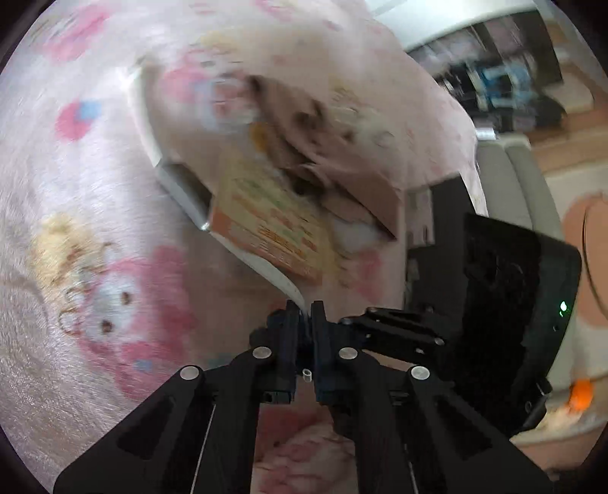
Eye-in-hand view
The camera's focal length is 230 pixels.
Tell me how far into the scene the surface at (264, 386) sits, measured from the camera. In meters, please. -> 0.067 m.
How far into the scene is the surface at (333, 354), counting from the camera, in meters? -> 0.079 m.
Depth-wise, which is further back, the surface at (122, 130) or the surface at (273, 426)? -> The surface at (273, 426).
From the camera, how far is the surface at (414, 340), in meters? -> 0.107 m.
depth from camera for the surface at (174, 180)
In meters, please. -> 0.111 m.
